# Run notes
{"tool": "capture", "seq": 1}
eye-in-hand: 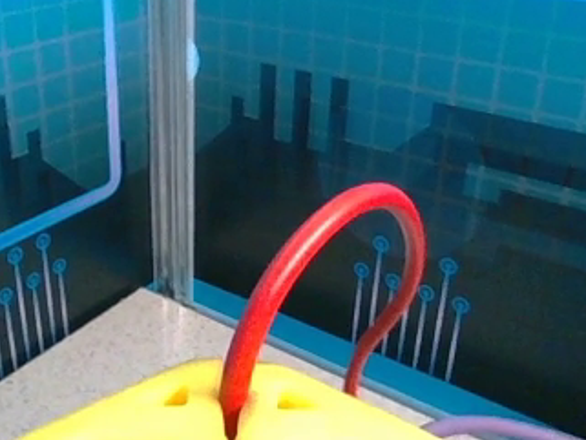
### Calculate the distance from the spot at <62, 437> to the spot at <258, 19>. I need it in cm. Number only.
71.0

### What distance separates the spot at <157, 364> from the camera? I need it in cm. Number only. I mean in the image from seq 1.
77.4

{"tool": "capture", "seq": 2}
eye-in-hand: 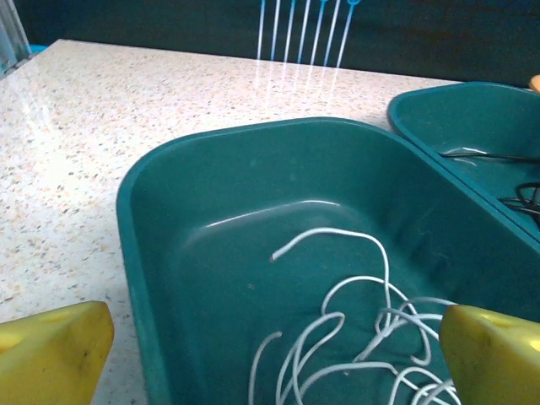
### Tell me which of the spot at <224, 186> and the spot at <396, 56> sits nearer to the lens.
spot at <224, 186>

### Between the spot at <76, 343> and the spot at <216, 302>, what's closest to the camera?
spot at <76, 343>

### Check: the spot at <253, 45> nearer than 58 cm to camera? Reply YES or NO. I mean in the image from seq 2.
YES

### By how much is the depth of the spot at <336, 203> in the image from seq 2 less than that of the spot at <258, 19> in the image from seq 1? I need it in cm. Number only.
50.7

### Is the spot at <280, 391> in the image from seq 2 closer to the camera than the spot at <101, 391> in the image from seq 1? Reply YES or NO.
YES

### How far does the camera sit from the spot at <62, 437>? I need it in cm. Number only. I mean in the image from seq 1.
7.1

